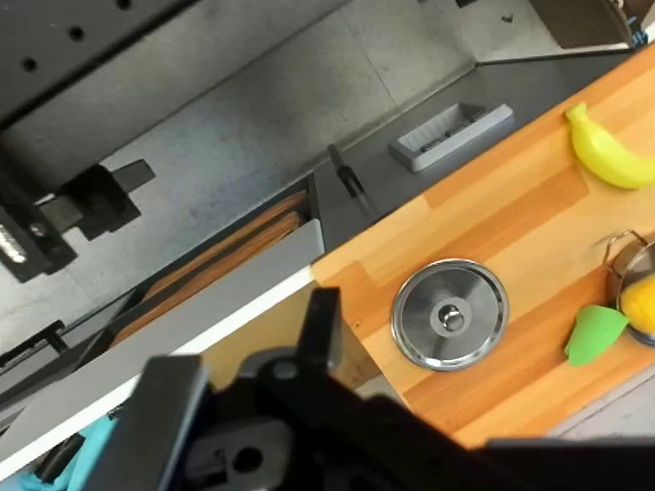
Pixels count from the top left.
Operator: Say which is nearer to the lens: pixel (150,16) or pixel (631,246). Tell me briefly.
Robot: Pixel (150,16) is nearer.
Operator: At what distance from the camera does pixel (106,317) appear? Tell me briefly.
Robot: Approximately 103.5 cm.
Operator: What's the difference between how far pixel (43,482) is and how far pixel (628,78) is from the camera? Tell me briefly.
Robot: By about 15.2 cm.
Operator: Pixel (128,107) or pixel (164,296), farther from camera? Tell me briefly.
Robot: I think pixel (164,296).
